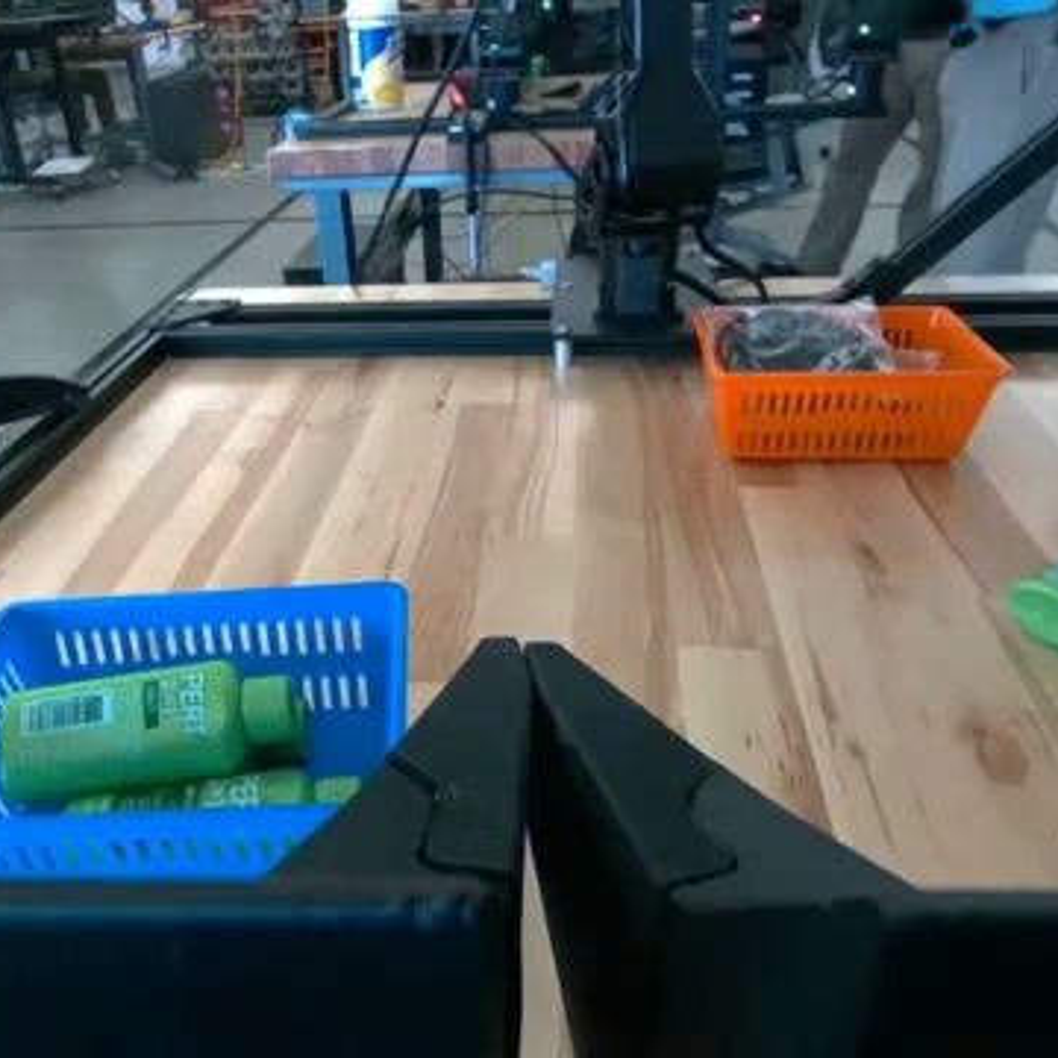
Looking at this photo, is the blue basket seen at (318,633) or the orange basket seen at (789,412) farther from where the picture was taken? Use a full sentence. Checking the blue basket seen at (318,633) against the orange basket seen at (789,412), the farther from the camera turns out to be the orange basket.
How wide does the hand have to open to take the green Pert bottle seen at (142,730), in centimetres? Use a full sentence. For the green Pert bottle seen at (142,730), the width is 3.7 cm.
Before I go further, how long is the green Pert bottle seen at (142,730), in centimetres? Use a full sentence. In real life, the green Pert bottle seen at (142,730) is about 10.2 cm long.
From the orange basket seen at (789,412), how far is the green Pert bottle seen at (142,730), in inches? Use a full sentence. The straight-line distance between the orange basket seen at (789,412) and the green Pert bottle seen at (142,730) is 15.0 in.
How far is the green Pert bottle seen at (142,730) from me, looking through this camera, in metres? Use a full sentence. Looking through the camera, the green Pert bottle seen at (142,730) is about 0.316 m away.
